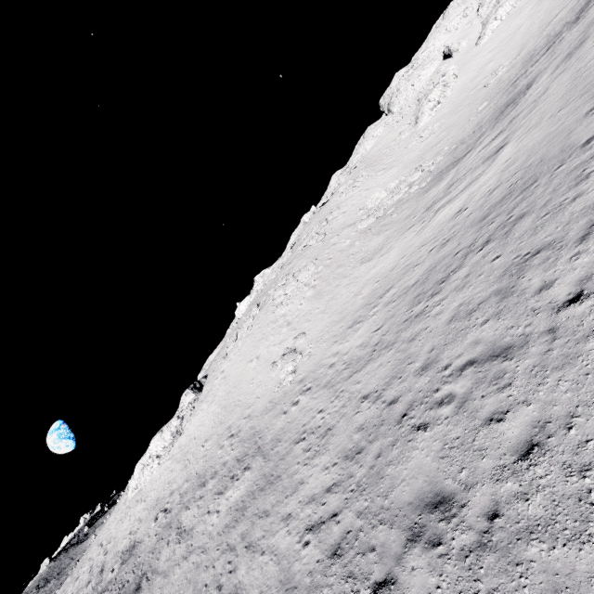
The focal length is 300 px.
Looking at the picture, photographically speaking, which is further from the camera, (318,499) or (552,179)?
(552,179)

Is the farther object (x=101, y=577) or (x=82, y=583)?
(x=82, y=583)

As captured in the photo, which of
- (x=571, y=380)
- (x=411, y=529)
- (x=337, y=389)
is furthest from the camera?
(x=337, y=389)

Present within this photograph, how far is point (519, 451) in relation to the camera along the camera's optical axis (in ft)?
19.5

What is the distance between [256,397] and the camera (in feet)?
80.3

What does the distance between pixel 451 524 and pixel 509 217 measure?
1181 centimetres

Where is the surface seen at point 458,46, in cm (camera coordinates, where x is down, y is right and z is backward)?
(-4021, 2604, -4775)

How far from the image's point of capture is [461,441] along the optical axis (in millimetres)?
7215

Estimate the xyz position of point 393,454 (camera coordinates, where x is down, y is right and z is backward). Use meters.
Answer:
(4.71, 2.90, -8.89)

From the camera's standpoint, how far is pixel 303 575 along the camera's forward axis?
8602 mm

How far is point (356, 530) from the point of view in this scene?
810 centimetres

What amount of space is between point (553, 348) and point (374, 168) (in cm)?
4357

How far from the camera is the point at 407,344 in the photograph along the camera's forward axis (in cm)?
1262

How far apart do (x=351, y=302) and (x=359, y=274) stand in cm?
340

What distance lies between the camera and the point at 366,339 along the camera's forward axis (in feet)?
54.5

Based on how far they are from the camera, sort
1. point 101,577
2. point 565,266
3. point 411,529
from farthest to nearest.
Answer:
point 101,577, point 565,266, point 411,529

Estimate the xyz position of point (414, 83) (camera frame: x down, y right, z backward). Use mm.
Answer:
(-40247, 22088, -55875)

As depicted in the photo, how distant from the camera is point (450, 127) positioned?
1368 inches

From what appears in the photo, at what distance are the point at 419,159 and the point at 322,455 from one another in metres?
34.7

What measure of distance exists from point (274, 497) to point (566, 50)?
34441mm

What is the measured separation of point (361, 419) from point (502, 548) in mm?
6691

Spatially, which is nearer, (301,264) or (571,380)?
(571,380)

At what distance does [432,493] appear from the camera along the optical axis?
273 inches
